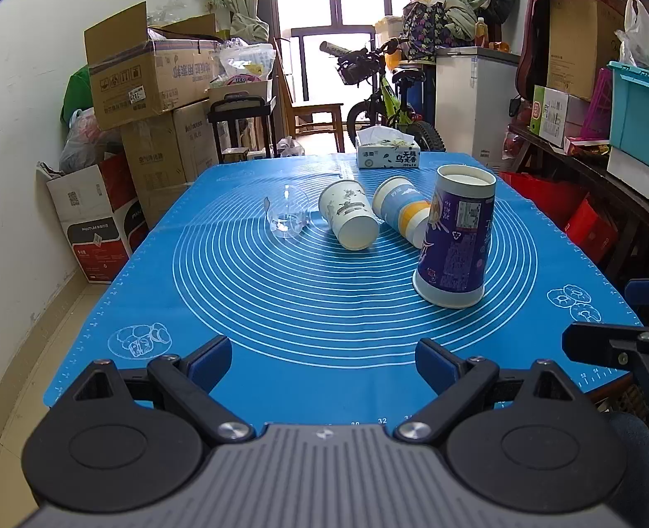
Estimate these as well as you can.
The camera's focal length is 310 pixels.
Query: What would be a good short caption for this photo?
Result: Cups on a table in a cluttered room
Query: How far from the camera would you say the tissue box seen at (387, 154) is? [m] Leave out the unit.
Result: 0.601
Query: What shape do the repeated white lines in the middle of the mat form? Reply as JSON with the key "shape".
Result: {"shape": "concentric circles"}
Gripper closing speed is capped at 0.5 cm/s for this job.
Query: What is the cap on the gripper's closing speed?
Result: 0.5 cm/s
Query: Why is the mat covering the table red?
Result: The mat covering the table is actually blue, not red.
